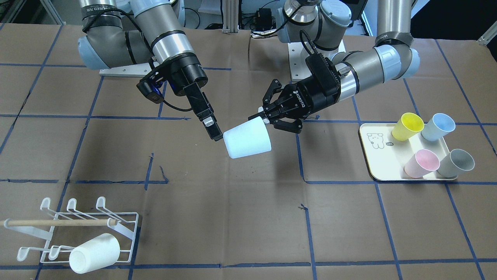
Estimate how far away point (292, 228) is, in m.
0.793
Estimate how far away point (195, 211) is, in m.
0.801
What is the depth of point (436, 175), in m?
0.895
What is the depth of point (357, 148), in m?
0.940
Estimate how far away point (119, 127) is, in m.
0.934
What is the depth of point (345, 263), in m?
0.750
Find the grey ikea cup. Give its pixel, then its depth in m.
(454, 164), 0.853 m
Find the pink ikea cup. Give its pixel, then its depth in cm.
(424, 162), 87.7 cm
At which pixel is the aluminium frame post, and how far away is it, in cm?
(230, 7), 109.0 cm
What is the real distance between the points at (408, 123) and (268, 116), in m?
0.643
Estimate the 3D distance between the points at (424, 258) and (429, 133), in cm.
41.9
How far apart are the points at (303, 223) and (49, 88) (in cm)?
101.9
